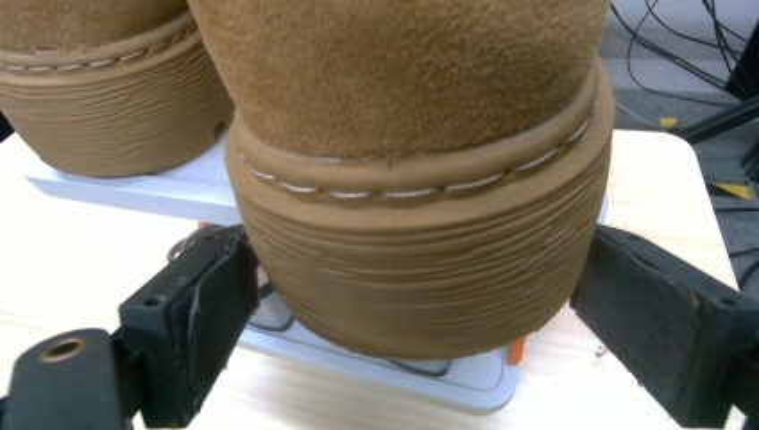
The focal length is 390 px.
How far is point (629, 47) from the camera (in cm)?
156.8
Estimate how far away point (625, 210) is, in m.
0.319
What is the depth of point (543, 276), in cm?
6.9
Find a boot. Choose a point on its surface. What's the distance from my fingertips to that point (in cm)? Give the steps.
Where the fingertips would meet: at (409, 237), depth ≈ 11.2 cm
Boot: at (419, 133), depth ≈ 5.4 cm
Ahead = object depth - fingertip depth = 5.4 - 11.2 = -5.8 cm
Right of the fingertips ≈ -0.3 cm
Down from the fingertips ≈ -1.8 cm
Total distance = sqrt(ahead^2 + right^2 + down^2) = sqrt((-5.8)^2 + (-0.3)^2 + (-1.8)^2) = 6.1 cm
